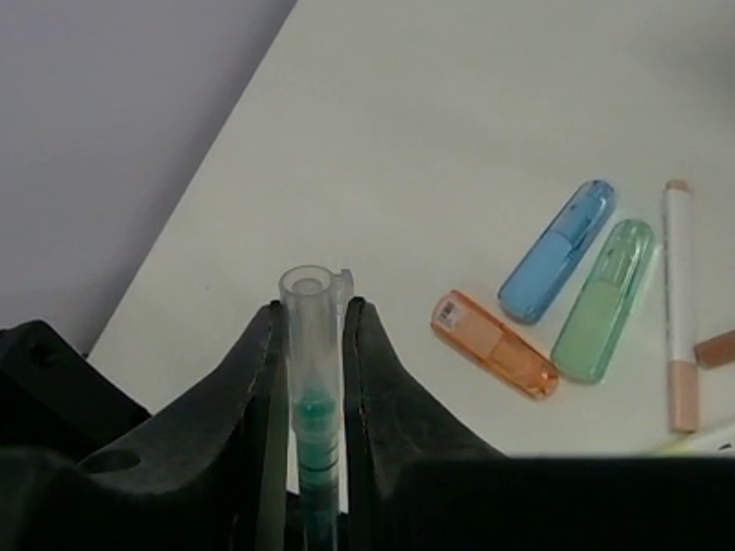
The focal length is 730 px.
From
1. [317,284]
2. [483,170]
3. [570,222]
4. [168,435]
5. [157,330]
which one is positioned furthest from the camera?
[157,330]

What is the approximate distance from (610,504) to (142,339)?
0.627m

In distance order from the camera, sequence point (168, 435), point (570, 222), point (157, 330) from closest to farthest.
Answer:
point (168, 435) → point (570, 222) → point (157, 330)

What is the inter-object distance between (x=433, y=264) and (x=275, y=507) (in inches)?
13.85

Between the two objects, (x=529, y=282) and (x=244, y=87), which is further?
(x=244, y=87)

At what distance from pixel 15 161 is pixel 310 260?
27.4cm

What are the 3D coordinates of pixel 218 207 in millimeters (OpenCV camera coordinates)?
(-128, -59, 620)

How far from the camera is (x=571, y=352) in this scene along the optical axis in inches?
14.36

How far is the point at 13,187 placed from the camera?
1.967 feet

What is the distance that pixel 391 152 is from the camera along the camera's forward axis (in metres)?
0.508

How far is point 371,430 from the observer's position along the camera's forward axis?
8.6cm

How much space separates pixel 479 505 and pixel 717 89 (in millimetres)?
394

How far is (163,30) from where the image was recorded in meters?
0.618

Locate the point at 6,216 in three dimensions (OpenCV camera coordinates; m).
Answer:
(-0.308, -0.050, 0.606)

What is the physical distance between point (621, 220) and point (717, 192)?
4.6 centimetres

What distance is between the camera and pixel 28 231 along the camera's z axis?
0.623 meters

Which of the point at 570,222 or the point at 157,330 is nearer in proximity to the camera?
the point at 570,222

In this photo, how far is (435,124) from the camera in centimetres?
49.0

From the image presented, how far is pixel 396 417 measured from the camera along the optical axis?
9.0cm

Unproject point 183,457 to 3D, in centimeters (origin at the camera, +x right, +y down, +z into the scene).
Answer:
(-1.9, 1.9, 7.6)

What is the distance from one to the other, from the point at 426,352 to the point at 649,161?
163 millimetres

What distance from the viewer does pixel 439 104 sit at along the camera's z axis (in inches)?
19.47

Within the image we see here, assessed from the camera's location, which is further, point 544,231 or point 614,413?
point 544,231
